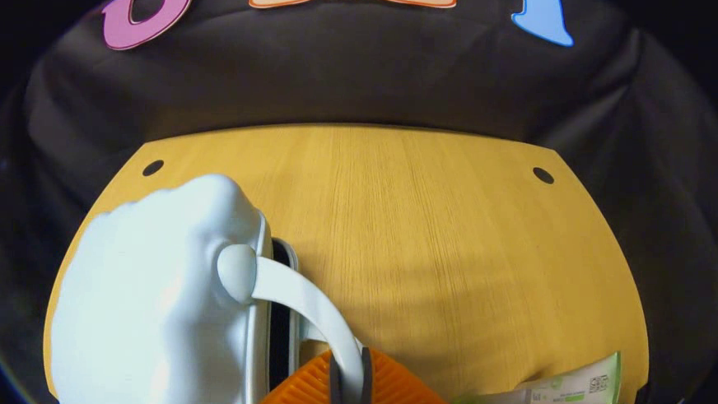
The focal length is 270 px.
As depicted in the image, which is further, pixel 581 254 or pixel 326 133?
pixel 326 133

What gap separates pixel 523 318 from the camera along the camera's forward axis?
0.23m

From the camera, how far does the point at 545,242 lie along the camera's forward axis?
30.9 centimetres

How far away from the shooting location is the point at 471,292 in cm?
25.2

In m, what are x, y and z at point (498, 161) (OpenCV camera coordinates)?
(0.261, -0.096, 0.446)

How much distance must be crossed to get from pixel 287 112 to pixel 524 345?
56.9 cm

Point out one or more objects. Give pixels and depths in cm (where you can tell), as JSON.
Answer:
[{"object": "pale blue suitcase", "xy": [151, 328], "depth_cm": 8.6}, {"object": "white-and-green skin care tube", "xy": [561, 392]}, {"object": "wooden table", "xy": [438, 238], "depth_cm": 30.4}]

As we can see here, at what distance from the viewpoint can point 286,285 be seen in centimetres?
12.8

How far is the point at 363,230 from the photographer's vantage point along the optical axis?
307mm

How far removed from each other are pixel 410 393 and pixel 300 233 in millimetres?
242

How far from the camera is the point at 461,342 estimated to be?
0.687 feet

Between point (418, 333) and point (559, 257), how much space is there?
0.819ft

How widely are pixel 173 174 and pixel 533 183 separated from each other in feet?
2.11

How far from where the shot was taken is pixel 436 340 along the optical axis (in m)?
0.21

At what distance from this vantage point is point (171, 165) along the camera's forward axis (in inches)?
15.92

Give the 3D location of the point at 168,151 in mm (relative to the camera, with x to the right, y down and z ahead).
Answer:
(-396, -141, 443)

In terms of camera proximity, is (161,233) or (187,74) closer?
(161,233)

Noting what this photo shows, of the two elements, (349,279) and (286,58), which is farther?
(286,58)
